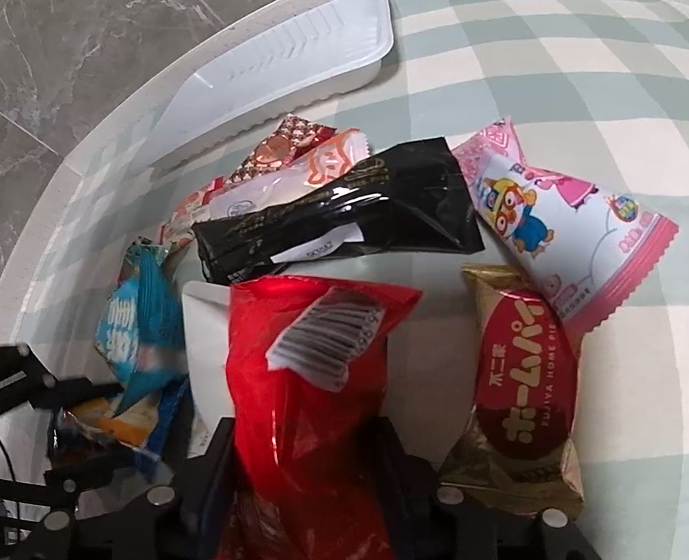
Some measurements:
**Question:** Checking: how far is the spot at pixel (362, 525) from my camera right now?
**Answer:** ~8.7 cm.

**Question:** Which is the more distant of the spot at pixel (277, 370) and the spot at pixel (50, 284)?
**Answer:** The spot at pixel (50, 284).

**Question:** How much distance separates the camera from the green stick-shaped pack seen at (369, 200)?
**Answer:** Green stick-shaped pack not visible.

